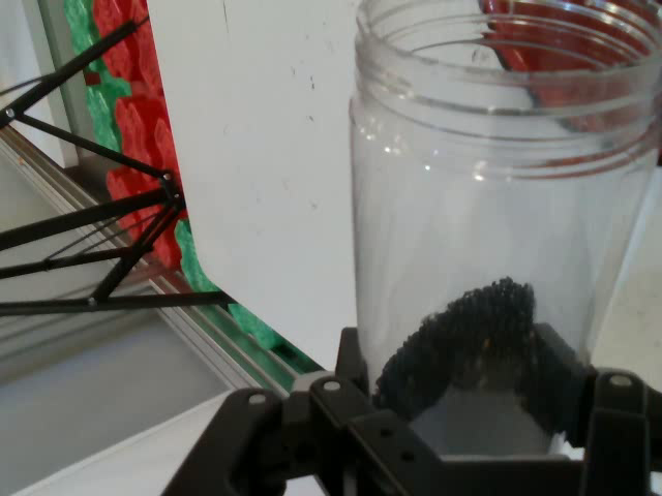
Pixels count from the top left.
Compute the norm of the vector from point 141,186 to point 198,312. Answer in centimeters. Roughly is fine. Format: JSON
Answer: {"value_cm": 27}
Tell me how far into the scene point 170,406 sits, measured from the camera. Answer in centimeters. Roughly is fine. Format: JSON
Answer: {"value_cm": 87}
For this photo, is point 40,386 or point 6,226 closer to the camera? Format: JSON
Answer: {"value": "point 40,386"}
